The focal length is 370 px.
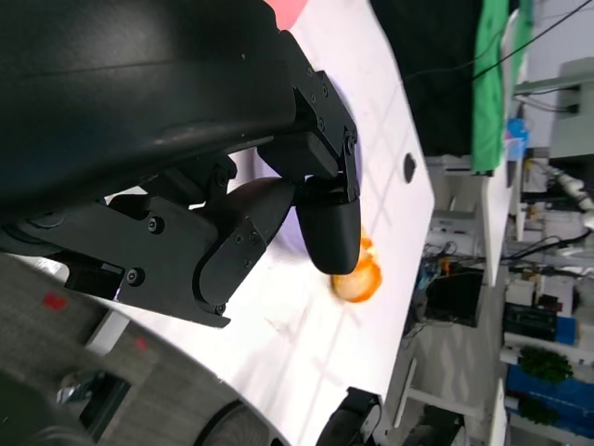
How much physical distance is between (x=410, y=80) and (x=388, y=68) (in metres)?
0.375

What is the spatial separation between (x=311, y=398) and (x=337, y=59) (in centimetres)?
44.1

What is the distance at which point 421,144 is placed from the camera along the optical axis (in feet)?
3.617

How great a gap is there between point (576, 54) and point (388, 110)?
71.32 inches

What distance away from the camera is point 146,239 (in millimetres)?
85

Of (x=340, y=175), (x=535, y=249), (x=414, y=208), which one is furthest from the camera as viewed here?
(x=535, y=249)

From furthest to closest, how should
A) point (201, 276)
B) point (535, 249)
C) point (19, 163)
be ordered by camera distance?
point (535, 249), point (201, 276), point (19, 163)

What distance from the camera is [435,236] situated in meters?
2.846

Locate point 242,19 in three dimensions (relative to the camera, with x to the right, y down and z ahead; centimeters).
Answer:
(-1.3, -4.6, 8.3)

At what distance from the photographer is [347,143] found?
15.0cm

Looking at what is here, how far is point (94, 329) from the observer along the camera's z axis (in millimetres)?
935

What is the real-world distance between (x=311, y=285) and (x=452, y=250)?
2526 millimetres

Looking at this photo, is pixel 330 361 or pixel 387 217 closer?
pixel 330 361

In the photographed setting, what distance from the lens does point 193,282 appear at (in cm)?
9.9

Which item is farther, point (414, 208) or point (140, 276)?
point (414, 208)

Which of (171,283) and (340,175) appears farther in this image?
(340,175)

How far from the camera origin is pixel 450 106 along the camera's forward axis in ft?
3.171

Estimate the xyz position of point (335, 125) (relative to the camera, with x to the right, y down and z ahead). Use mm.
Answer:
(13, -37, 140)

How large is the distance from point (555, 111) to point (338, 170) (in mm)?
1636

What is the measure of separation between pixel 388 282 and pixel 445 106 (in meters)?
0.559

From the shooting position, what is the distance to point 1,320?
2.541 ft

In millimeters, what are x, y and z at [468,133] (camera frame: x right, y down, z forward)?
(458, -247, 1009)

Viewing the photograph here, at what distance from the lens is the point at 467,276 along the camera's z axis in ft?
9.401
